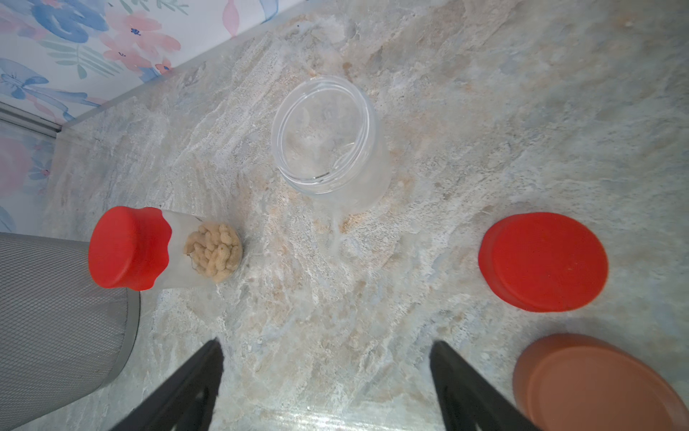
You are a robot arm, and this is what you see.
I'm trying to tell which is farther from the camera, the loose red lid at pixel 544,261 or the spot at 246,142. spot at 246,142
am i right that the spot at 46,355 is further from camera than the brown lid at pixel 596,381 Yes
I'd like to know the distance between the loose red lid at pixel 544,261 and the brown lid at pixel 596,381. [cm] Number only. 7.5
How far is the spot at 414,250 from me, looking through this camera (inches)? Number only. 9.1
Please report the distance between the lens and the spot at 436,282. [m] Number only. 0.219
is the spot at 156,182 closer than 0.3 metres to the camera No
